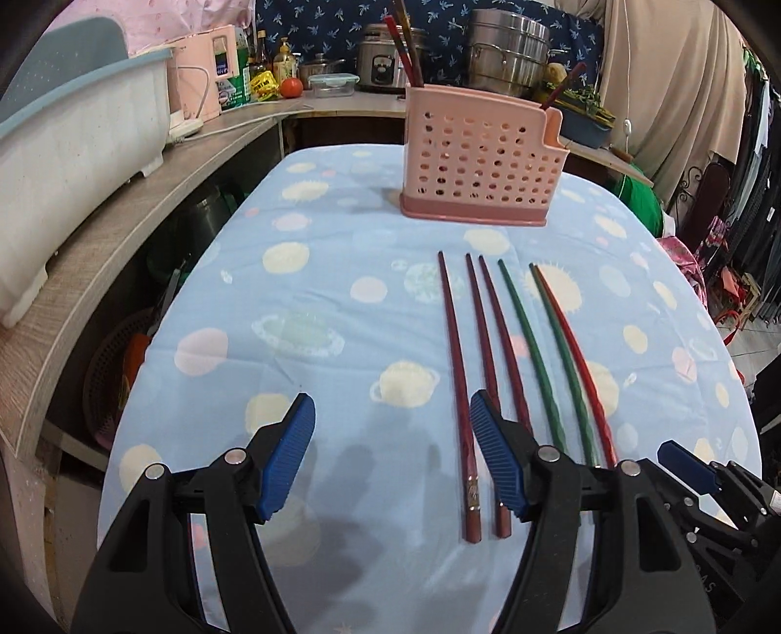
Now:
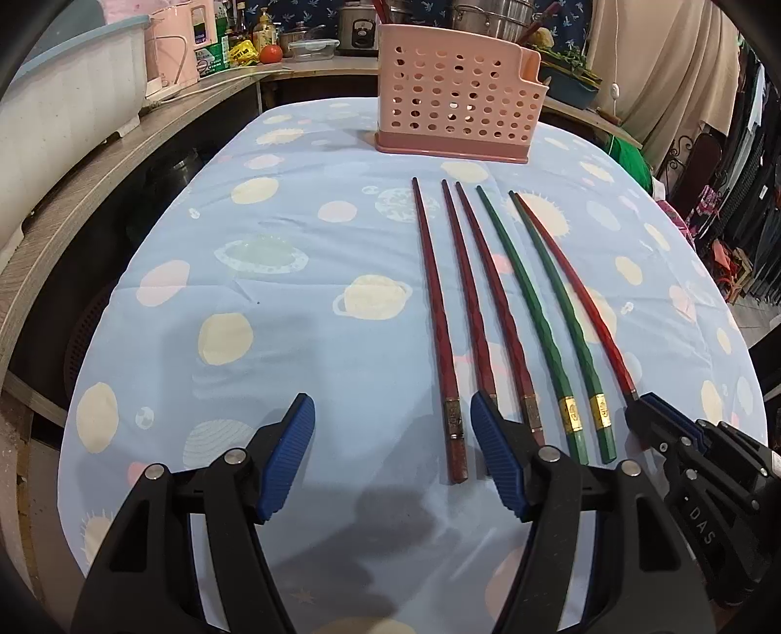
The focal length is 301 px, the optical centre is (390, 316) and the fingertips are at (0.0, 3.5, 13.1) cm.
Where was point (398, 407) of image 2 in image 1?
[425, 484]
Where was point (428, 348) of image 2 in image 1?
[453, 434]
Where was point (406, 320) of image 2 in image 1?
[434, 407]
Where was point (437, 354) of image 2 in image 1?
[461, 439]
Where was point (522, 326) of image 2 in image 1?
[534, 408]
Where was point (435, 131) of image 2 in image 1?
[460, 198]
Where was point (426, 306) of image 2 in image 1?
[452, 393]
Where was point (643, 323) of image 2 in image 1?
[644, 393]
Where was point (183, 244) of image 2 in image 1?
[219, 311]
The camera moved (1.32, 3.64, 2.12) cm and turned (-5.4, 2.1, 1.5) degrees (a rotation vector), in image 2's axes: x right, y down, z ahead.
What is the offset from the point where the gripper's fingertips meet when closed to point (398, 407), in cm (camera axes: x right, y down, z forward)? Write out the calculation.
In image 1: (425, 484)
Lens distortion: too large to triangulate
Estimated depth: about 13.5 cm
Right of the camera = (x - centre x) * depth / focal length = (398 - 390) * 13.5 / 301 = 0.4 cm
Down from the camera = (y - centre y) * depth / focal length = (407 - 316) * 13.5 / 301 = 4.1 cm
From the fingertips = (right, down, depth) - fingertips = (0.4, 4.1, 13.5) - (0.0, 3.5, 13.1) = (0.4, 0.6, 0.4) cm
If I closed now, would that point be between the fingertips? yes
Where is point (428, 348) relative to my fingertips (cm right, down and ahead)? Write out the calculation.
In image 1: (453, 434)
Lens distortion: too large to triangulate
Estimated depth: about 15.3 cm
Right of the camera = (x - centre x) * depth / focal length = (428 - 390) * 15.3 / 301 = 1.9 cm
Down from the camera = (y - centre y) * depth / focal length = (348 - 316) * 15.3 / 301 = 1.6 cm
From the fingertips = (right, down, depth) - fingertips = (1.9, 1.6, 15.3) - (0.0, 3.5, 13.1) = (1.9, -1.9, 2.2) cm
If I closed now, would that point be between the fingertips? no
